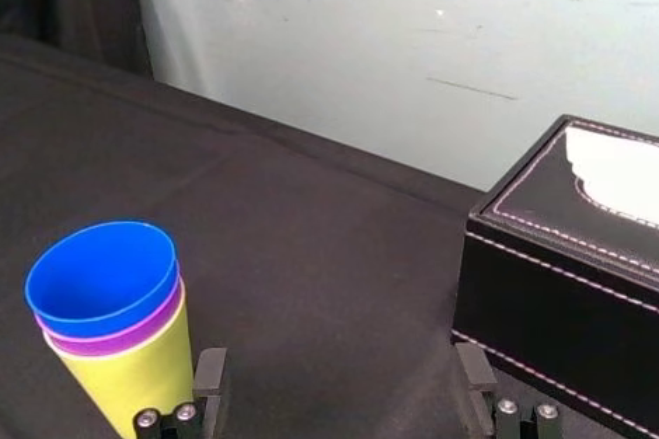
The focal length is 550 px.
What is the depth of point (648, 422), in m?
0.25
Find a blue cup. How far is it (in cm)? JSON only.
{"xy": [105, 278], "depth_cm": 27.4}
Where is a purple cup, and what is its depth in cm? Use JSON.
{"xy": [114, 342], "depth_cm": 22.3}
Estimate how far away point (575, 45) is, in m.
0.58
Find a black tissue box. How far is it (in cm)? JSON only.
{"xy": [616, 313], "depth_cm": 23.6}
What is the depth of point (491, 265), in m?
0.27
